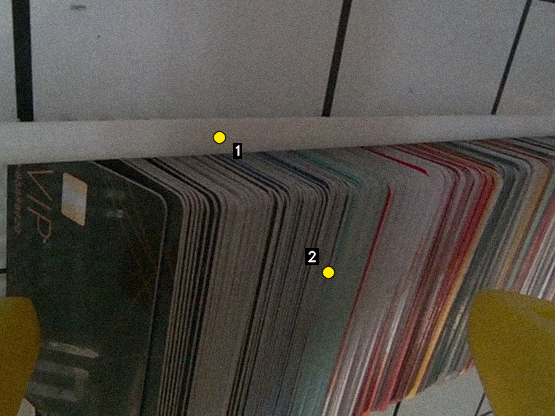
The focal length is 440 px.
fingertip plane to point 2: 0.5 in
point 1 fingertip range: 1.5 in
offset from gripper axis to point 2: right 0.8 in, up 0.0 in
